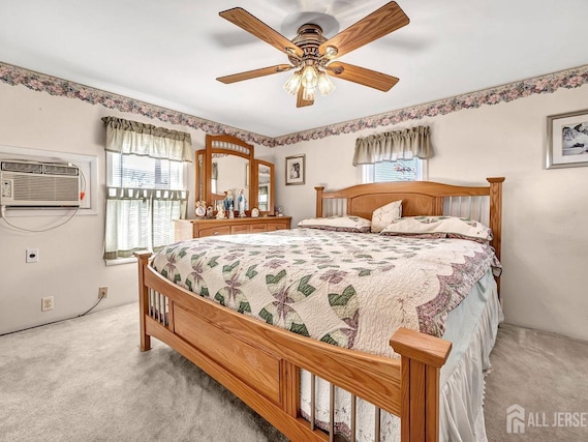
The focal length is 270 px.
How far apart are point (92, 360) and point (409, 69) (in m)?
3.43

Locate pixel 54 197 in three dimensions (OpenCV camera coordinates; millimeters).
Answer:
(-2235, -222, 2646)

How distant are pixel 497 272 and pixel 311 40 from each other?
2554 mm

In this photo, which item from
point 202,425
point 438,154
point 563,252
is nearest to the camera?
point 202,425

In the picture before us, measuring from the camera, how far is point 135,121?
3.14 meters

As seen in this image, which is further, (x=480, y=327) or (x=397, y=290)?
(x=480, y=327)

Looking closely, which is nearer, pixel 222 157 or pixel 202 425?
pixel 202 425

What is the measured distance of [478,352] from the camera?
1.54 metres

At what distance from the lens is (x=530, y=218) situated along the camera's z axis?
249 cm

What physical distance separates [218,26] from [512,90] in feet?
8.85

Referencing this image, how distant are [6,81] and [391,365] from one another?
3.61 m

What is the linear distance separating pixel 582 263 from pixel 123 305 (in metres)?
4.53

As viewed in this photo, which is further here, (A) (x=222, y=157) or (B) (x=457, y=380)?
(A) (x=222, y=157)

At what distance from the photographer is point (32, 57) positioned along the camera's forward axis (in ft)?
7.63

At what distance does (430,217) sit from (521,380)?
1.45 metres

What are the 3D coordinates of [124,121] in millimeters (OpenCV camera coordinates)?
(-1812, -1065, 3009)

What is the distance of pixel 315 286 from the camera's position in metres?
1.13

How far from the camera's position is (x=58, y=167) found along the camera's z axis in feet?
8.77

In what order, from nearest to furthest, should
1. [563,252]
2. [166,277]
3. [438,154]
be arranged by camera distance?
[166,277], [563,252], [438,154]

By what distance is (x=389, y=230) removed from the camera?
2740mm

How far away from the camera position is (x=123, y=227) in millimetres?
3115

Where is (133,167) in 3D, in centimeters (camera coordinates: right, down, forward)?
(-182, -61, 319)

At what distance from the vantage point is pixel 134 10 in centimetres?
174
